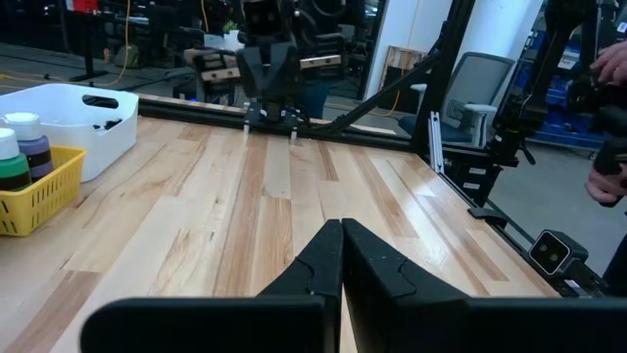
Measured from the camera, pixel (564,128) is 4.4 metres away.
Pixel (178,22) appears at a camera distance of 3.7 metres.
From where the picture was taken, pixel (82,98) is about 0.5 metres away.
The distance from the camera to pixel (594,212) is 2.9 metres.
